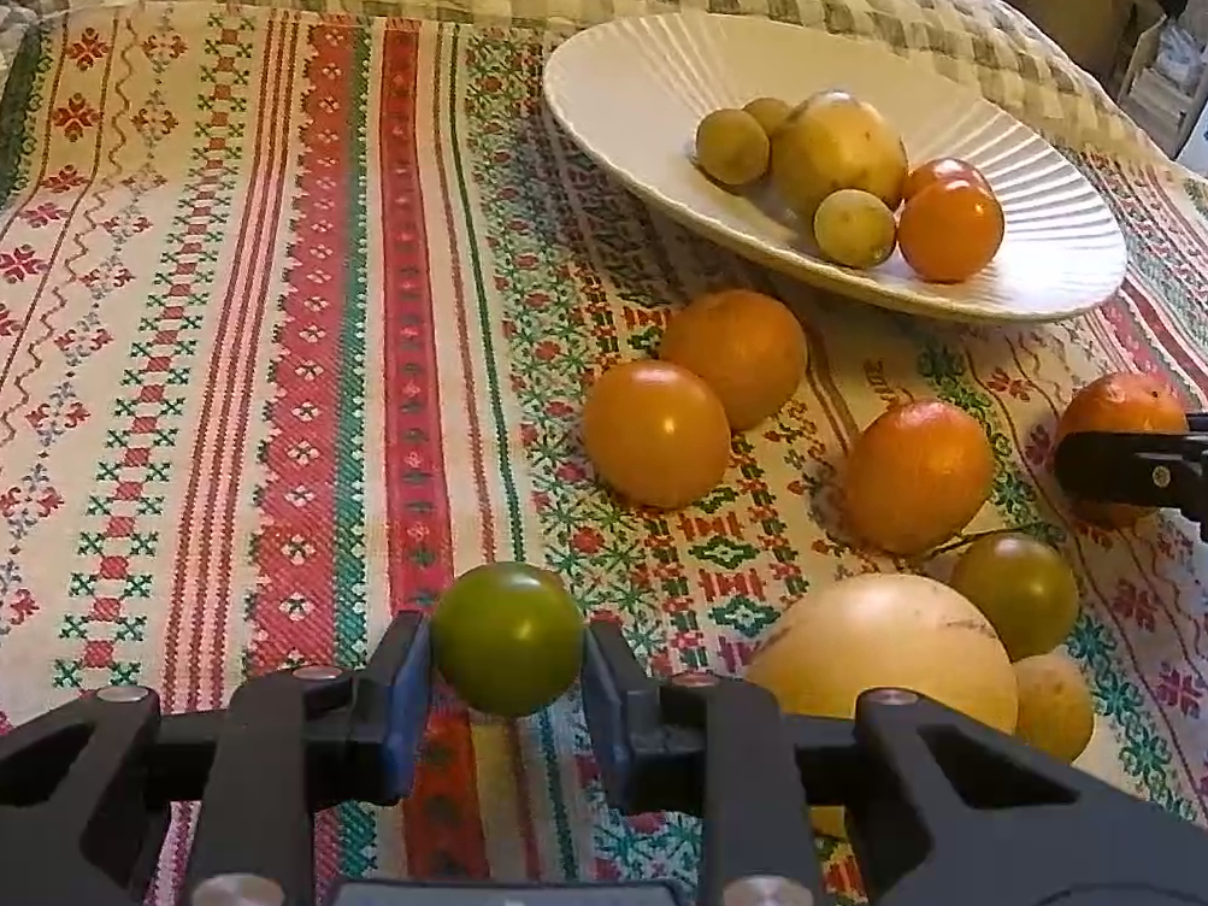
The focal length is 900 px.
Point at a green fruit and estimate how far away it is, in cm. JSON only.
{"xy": [507, 630], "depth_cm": 14.5}
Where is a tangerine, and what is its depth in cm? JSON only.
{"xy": [915, 472], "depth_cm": 18.9}
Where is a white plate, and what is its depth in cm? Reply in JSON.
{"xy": [628, 87], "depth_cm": 31.4}
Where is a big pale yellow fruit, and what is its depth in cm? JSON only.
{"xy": [876, 630], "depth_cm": 14.5}
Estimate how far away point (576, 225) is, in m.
0.296
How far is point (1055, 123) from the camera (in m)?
0.403
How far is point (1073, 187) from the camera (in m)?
0.291
